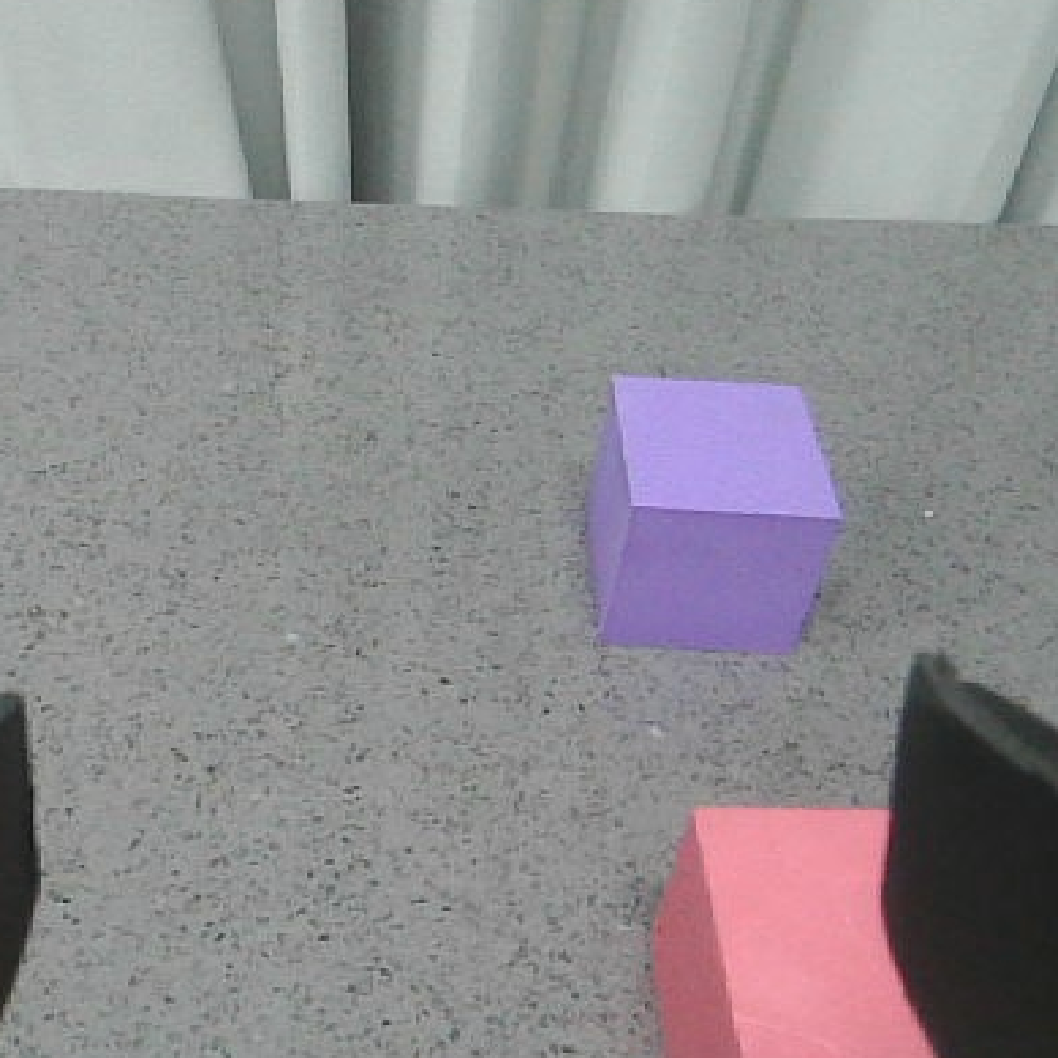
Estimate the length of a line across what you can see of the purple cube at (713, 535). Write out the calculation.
Physical span ≈ 8.2 cm
Opposite edges: (706, 649), (723, 386)
Apparent span = √((723 − 706)² + (649 − 386)²) = 264 px
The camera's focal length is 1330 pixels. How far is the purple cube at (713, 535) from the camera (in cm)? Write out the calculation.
Distance from the camera = focal length × physical span ÷ apparent span = 1330 × 8.2 ÷ 264 = 41.3 cm
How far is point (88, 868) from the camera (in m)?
0.345
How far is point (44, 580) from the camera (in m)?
0.417
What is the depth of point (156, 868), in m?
0.346
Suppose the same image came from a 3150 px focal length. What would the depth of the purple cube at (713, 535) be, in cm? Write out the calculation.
Distance from the camera = focal length × physical span ÷ apparent span = 3150 × 8.2 ÷ 264 = 97.8 cm
